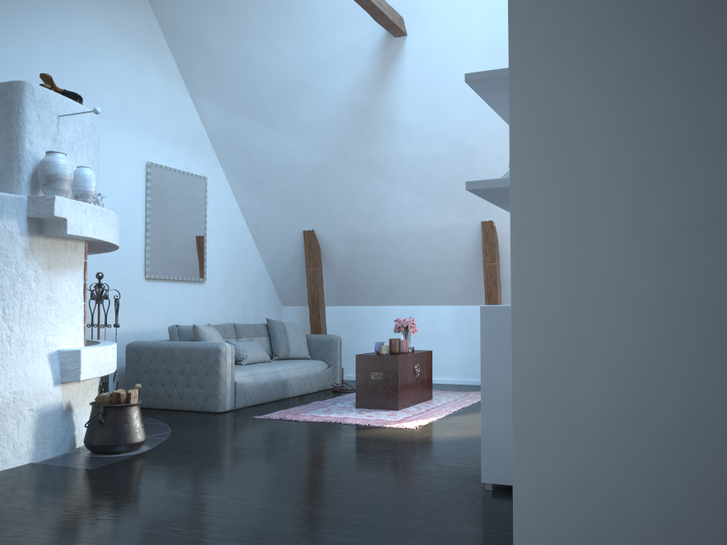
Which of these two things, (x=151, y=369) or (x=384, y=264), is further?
(x=384, y=264)

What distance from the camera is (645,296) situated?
122cm

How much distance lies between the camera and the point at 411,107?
24.2 ft

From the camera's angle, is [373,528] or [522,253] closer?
[522,253]

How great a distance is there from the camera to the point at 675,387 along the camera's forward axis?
1.15 m

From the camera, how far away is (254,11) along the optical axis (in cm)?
727

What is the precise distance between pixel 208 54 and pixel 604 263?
714cm

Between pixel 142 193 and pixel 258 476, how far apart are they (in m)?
4.30

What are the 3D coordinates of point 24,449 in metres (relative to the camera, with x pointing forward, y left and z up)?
(4.32, 1.98, -1.04)

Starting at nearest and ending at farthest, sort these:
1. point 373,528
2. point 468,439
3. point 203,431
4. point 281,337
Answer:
point 373,528, point 468,439, point 203,431, point 281,337

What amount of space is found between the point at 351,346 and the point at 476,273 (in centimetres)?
199

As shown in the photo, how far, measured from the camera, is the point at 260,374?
279 inches

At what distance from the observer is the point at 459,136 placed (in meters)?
7.39

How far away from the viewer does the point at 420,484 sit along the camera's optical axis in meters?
3.75

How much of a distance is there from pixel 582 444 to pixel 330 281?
313 inches

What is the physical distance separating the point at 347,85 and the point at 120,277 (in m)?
2.95

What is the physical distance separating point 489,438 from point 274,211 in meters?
5.72

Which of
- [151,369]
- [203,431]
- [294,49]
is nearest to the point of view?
[203,431]

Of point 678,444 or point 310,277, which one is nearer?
point 678,444

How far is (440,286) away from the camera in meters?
8.74

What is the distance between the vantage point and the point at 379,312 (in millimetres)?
9273

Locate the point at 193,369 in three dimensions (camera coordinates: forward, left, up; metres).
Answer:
(6.50, 1.51, -0.86)

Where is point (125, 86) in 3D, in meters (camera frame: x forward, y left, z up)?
(7.26, 2.34, 1.83)
